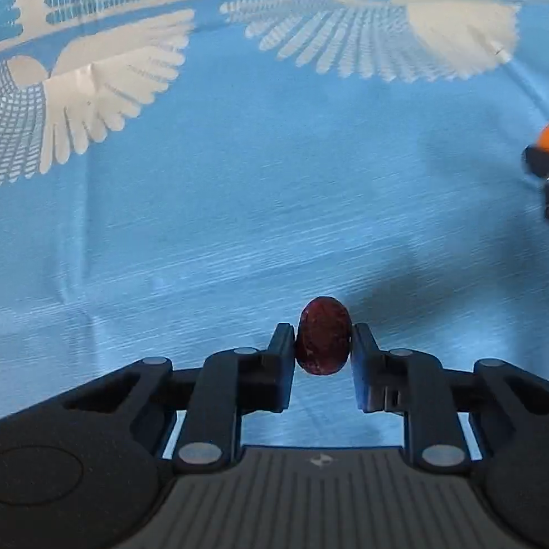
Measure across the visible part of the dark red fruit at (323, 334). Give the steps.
Physical size ≈ 2.8 cm
Edge pixels: (319, 375), (328, 296)
Size in the image = √((328 - 319)² + (375 - 296)²) = 80 px
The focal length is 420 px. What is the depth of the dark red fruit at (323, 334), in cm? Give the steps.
Depth = focal length · physical size / size in the image = 420 · 2.8 / 80 = 14.7 cm
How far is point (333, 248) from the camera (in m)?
0.194
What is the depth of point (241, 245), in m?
0.194
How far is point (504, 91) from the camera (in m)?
0.261
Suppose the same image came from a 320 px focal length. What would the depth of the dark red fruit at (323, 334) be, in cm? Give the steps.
Depth = focal length · physical size / size in the image = 320 · 2.8 / 80 = 11.2 cm
